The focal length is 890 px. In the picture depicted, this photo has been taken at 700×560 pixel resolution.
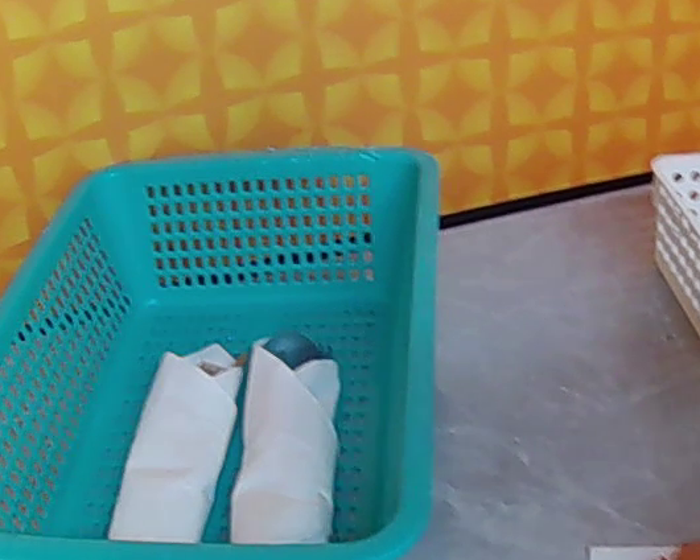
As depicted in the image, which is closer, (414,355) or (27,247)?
(414,355)

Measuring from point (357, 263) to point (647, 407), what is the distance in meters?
0.229

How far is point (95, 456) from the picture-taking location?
53.3cm

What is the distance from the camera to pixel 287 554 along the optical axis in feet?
1.097

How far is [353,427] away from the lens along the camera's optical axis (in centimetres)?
53.2

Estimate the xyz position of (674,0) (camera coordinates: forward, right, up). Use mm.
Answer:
(697, 268, 243)

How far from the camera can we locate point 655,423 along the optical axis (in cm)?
51.0

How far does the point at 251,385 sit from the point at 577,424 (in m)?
0.199

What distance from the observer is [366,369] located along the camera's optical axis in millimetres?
573

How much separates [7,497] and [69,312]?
0.146 m

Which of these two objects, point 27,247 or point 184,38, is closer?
point 184,38

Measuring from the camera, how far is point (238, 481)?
1.538 ft

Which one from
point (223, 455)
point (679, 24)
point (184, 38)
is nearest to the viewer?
point (223, 455)

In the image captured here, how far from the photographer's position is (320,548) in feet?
1.099

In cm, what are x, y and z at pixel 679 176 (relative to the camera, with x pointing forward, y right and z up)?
(61.5, 23.8, 7.7)

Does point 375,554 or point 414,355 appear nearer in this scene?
point 375,554

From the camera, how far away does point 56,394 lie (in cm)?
52.9

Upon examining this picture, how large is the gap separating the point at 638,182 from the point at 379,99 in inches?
10.70

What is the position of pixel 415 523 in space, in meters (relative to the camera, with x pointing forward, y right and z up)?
(0.340, 0.024, -0.095)

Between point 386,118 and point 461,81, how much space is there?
66mm

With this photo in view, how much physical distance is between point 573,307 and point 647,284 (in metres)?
0.064

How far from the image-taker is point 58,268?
559mm

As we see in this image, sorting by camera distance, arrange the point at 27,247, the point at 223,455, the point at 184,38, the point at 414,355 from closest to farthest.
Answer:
the point at 414,355 < the point at 223,455 < the point at 184,38 < the point at 27,247
